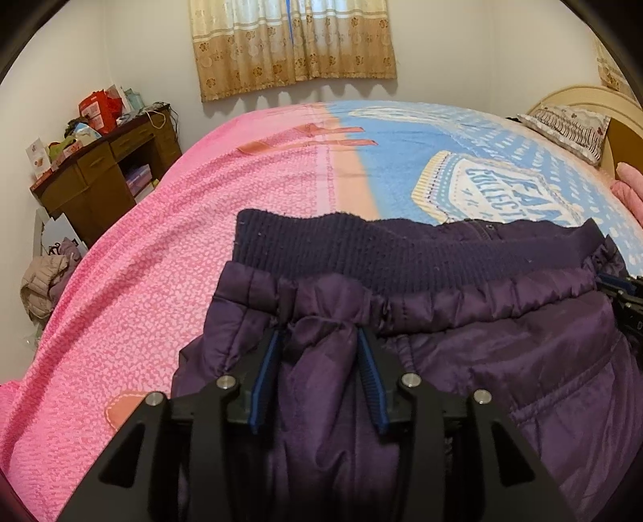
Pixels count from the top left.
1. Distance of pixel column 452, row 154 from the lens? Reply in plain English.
Close to 33.3 cm.
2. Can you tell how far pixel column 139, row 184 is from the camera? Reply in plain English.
It's about 123.4 cm away.
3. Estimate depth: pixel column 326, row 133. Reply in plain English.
It's about 42.9 cm away.
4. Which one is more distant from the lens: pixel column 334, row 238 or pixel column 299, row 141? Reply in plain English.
pixel column 299, row 141
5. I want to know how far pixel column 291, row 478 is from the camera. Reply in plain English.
The depth is 6.9 cm.
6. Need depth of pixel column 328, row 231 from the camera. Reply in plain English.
It's roughly 13.1 cm from the lens.
